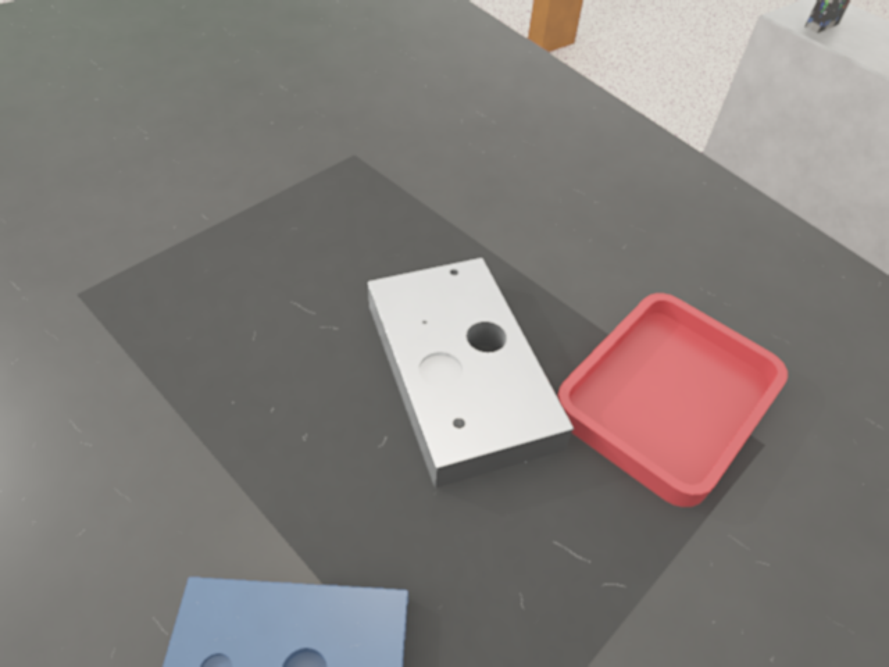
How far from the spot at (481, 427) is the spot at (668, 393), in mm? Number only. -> 178
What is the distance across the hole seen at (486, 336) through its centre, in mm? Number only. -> 35
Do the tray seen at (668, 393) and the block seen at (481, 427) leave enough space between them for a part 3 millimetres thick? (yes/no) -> Yes
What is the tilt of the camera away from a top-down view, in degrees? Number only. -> 40
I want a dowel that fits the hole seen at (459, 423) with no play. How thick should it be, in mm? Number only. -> 11
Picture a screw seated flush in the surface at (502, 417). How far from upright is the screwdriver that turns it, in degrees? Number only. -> 0
